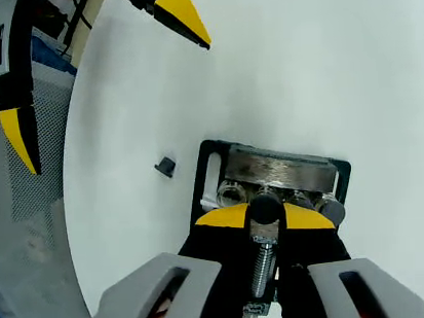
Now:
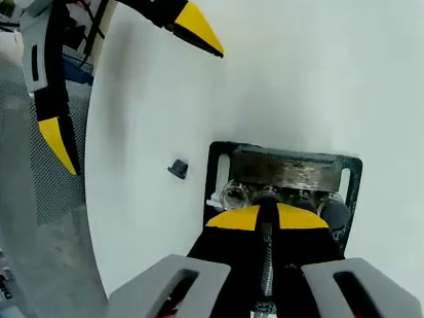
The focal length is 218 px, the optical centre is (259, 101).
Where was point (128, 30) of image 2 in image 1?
[114, 21]
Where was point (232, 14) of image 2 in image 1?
[225, 11]
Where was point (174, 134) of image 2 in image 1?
[159, 130]
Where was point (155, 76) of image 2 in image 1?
[142, 70]
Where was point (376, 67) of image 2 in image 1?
[364, 72]
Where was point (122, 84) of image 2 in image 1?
[107, 77]
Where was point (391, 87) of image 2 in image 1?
[378, 92]
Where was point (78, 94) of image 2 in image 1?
[59, 82]
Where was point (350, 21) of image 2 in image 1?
[342, 25]
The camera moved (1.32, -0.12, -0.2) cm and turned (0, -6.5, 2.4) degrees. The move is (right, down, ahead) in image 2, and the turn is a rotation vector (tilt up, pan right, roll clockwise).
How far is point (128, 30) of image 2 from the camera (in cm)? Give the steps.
In image 1: (114, 21)
Lens distortion: too large to triangulate
Estimated depth ≈ 22.9 cm
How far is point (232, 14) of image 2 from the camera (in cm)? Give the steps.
In image 1: (225, 11)
Lens distortion: too large to triangulate
Estimated depth ≈ 21.3 cm
